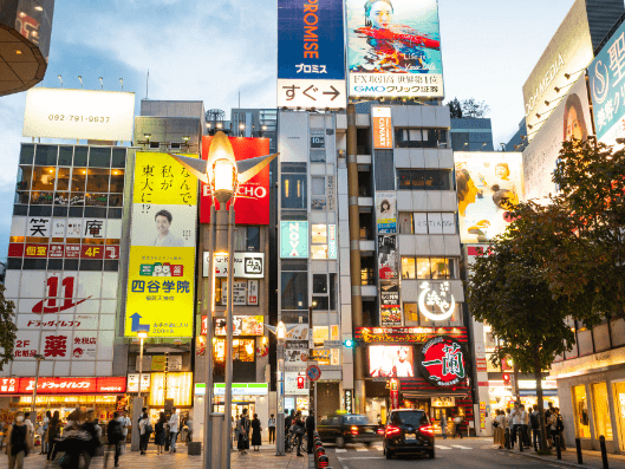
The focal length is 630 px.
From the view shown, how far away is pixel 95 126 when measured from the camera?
49872 millimetres

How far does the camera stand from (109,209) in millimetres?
47546

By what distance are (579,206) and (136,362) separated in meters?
36.5

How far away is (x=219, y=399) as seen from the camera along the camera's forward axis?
4800 cm

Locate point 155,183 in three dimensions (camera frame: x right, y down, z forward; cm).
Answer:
(-1196, -386, 4814)

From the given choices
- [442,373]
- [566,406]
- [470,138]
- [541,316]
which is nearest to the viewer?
[541,316]

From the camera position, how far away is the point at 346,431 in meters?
30.9

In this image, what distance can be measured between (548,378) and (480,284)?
27.1ft

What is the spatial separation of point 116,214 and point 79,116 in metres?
9.01

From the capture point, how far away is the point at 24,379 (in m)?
44.2

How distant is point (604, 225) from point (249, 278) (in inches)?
1292

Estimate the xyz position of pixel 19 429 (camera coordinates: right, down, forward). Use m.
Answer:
(-6.98, 4.64, 15.04)

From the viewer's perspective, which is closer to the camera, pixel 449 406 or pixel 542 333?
pixel 542 333

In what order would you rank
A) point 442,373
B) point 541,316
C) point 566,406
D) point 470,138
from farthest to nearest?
point 470,138 → point 442,373 → point 566,406 → point 541,316

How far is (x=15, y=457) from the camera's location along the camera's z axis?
1488cm

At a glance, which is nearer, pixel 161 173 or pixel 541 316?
pixel 541 316

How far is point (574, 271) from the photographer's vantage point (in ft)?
58.7

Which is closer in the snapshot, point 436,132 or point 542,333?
point 542,333

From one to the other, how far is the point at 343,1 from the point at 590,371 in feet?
132

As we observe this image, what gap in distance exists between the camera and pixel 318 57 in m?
53.0

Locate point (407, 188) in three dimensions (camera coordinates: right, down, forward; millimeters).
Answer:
(7566, -3692, 50886)

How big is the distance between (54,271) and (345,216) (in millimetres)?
22160

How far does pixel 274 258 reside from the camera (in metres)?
53.8
